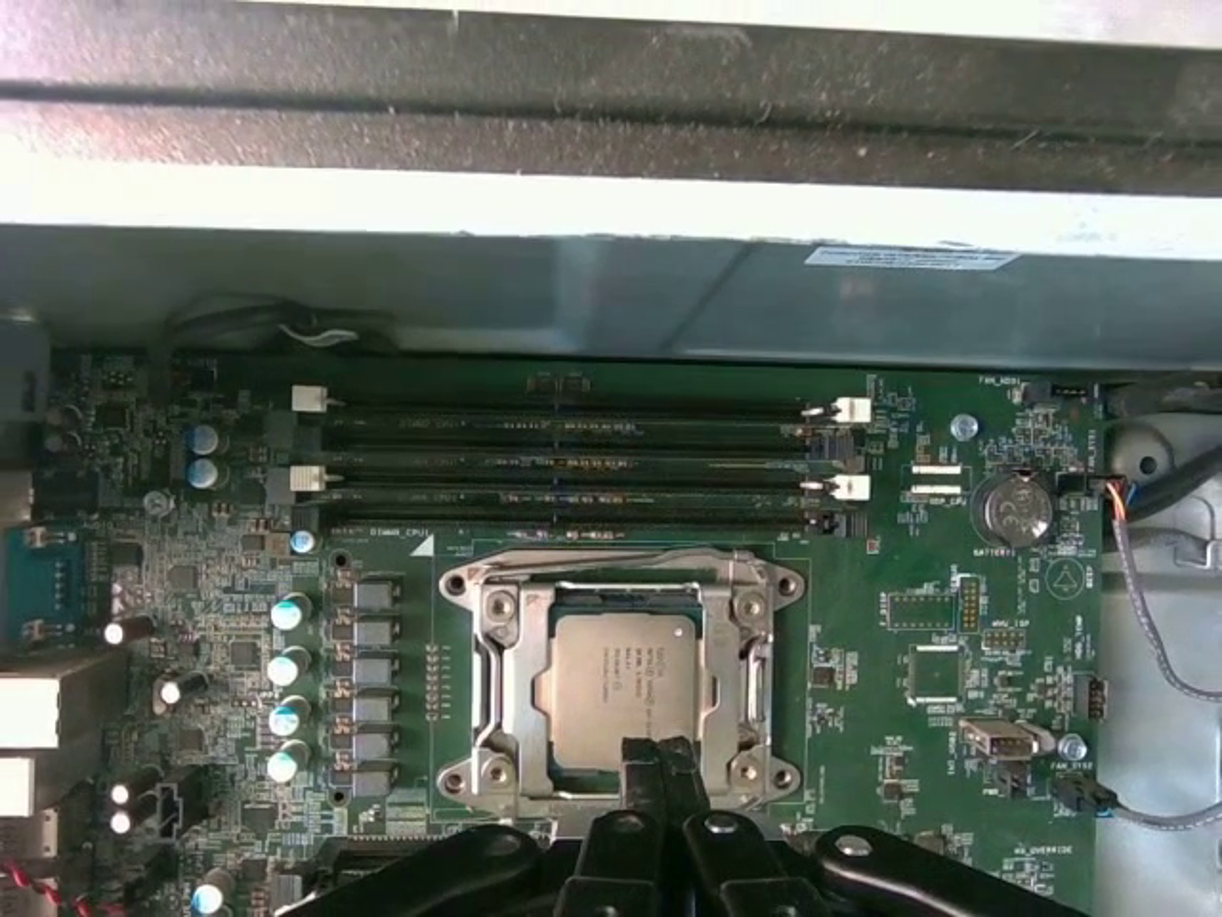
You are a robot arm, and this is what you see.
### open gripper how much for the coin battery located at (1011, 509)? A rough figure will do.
2 cm.

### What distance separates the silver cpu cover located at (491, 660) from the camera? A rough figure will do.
21 cm.

